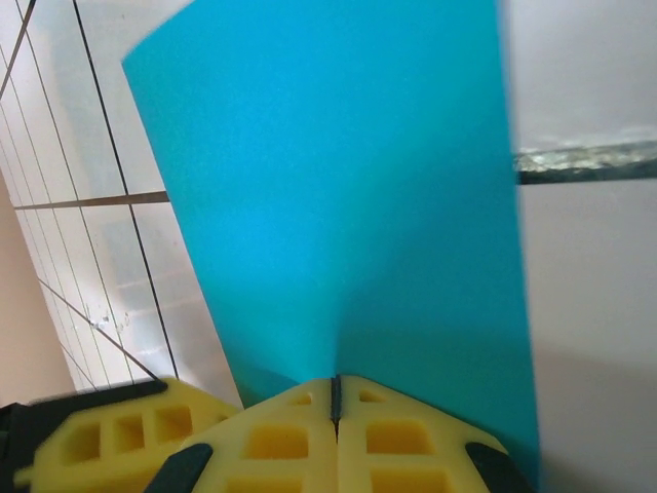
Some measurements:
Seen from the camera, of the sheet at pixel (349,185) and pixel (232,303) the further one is pixel (232,303).
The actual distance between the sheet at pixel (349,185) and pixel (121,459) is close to 4 inches.
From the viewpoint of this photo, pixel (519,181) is 2 inches away.
